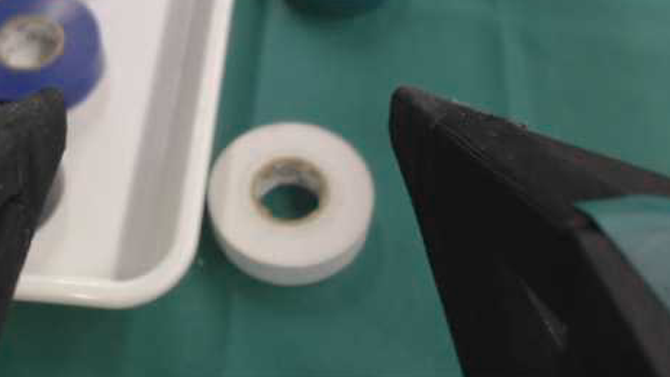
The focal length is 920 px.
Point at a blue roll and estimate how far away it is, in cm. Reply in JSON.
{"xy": [31, 41], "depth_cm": 50.1}
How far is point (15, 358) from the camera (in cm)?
39.9
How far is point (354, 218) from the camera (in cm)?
41.3
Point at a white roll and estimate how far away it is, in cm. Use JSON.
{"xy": [282, 251], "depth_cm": 40.4}
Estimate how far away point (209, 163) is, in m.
0.456
